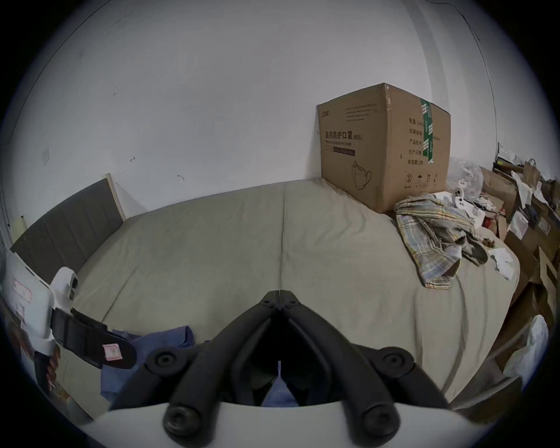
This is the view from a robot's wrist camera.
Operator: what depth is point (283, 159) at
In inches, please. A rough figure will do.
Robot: 39 inches
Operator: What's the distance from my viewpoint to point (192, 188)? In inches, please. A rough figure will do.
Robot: 38 inches
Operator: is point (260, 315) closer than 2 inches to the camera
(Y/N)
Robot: N
